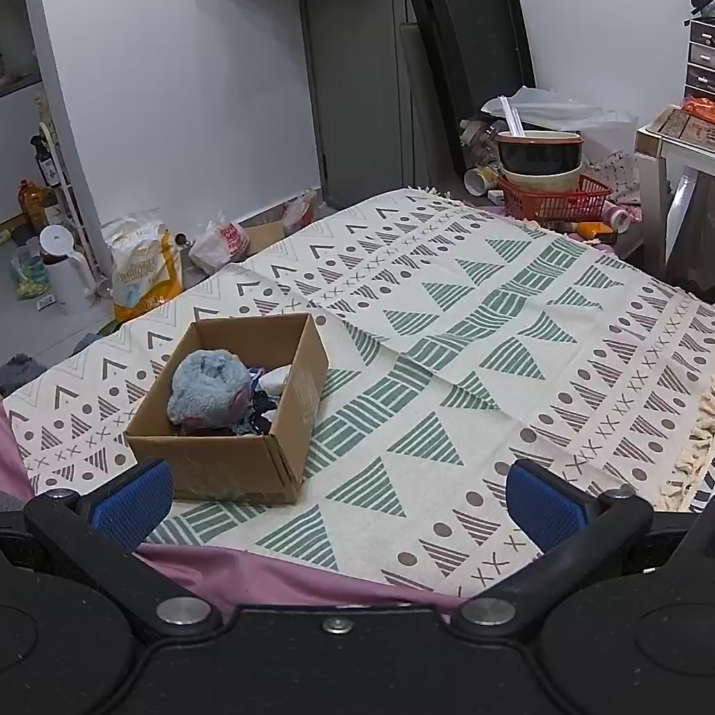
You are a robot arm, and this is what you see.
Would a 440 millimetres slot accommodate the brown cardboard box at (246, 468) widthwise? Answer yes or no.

yes

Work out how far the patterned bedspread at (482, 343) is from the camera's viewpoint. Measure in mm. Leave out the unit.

610

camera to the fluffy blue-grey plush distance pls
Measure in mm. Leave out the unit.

526

